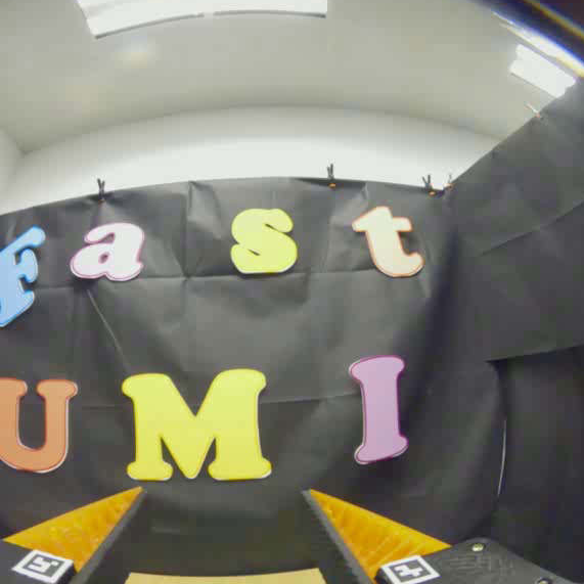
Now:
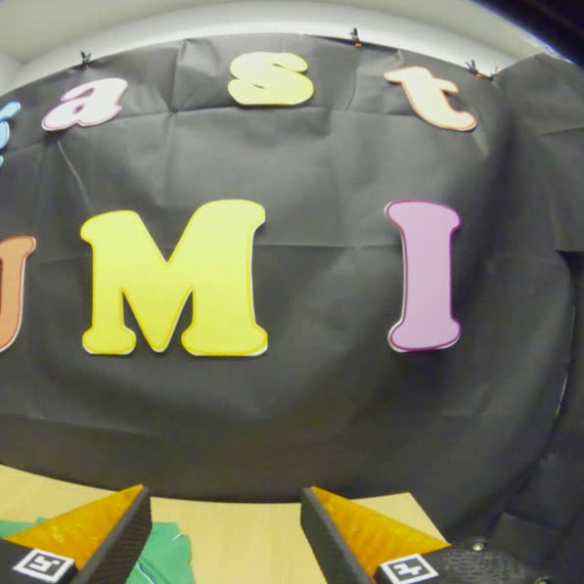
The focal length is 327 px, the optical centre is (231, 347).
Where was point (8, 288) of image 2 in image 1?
[53, 423]
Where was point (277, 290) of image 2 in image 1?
[275, 433]
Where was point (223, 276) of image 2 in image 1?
[237, 427]
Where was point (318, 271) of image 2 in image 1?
[303, 418]
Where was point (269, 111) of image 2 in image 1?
[263, 280]
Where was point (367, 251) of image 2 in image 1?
[337, 400]
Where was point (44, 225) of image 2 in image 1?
[83, 372]
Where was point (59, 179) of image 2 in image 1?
[94, 332]
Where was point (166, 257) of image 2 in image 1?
[194, 413]
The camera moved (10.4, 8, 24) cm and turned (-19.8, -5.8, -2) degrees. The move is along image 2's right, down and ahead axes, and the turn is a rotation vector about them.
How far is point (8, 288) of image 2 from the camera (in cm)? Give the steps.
In image 1: (53, 423)
Lens distortion: too large to triangulate
Depth ≈ 59.2 cm
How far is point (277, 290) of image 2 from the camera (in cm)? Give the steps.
In image 1: (275, 433)
Lens distortion: too large to triangulate
Depth ≈ 54.1 cm
